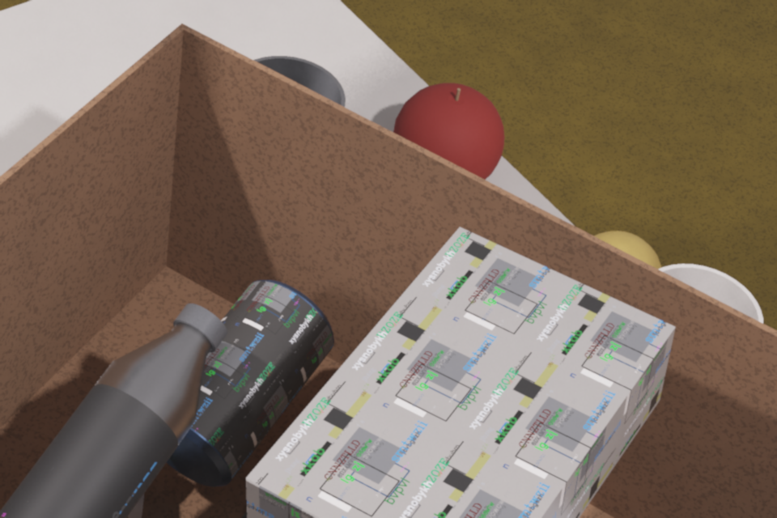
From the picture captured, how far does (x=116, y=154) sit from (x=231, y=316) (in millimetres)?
124

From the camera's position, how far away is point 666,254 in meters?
2.679

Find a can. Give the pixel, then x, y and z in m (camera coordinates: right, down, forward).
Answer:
(252, 379), at (-0.083, 0.073, 1.168)

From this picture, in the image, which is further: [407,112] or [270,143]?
[407,112]

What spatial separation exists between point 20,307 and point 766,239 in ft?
5.652

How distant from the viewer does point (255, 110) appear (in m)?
1.209

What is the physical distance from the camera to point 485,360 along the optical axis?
3.395ft

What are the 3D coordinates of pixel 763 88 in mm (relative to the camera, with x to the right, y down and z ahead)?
(576, -262, 2957)

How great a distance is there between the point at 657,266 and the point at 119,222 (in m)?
0.377

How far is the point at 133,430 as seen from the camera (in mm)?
1085

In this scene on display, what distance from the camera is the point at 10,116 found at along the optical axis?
144.3 cm

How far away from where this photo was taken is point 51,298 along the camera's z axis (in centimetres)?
121.6

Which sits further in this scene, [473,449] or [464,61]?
[464,61]

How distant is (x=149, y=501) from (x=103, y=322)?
148mm

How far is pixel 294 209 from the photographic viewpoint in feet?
4.085

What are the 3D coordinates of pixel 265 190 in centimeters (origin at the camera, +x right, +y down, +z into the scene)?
(-8.0, -4.4, 125.0)

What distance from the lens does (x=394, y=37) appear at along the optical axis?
9.589 ft

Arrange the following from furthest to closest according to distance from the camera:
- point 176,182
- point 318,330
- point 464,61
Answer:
point 464,61 > point 176,182 > point 318,330
